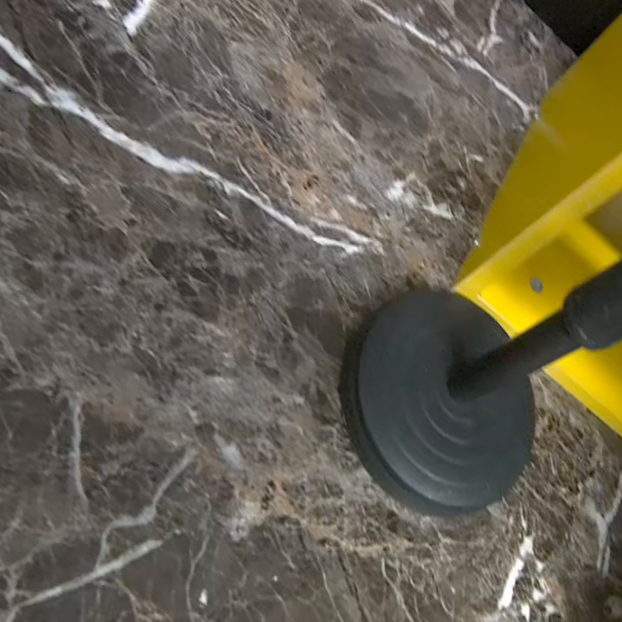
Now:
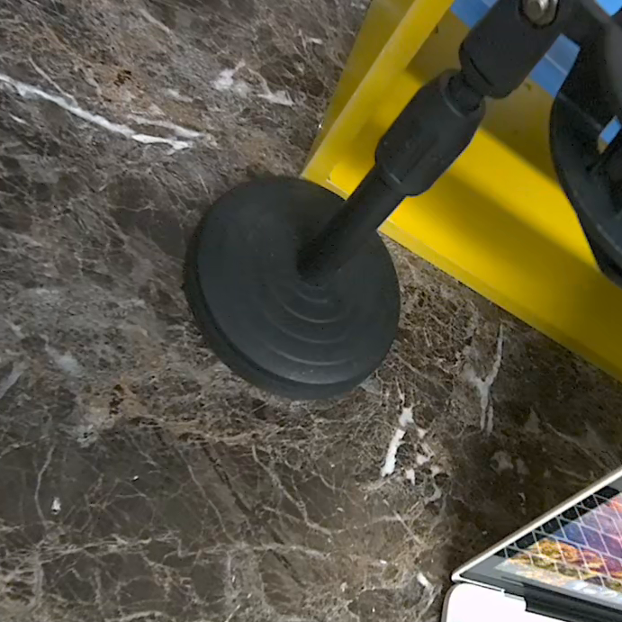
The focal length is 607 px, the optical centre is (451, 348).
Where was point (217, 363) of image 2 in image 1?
[360, 468]
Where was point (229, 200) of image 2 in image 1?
[392, 309]
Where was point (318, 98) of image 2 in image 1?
[474, 213]
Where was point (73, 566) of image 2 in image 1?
out of view
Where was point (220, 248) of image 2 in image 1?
[381, 358]
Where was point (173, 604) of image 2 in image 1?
out of view
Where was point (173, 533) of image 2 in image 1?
out of view
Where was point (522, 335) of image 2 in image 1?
out of view
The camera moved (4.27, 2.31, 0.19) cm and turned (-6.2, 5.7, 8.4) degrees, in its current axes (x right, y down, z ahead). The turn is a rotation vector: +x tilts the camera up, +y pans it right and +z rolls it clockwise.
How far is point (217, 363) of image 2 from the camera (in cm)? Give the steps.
Same point in image 1: (360, 468)
Lens distortion: small, but non-square pixels can throw off triangulation
Depth ≈ 27.5 cm
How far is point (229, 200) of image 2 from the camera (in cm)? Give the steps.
Same point in image 1: (392, 309)
Lens distortion: small, but non-square pixels can throw off triangulation
Depth ≈ 28.6 cm
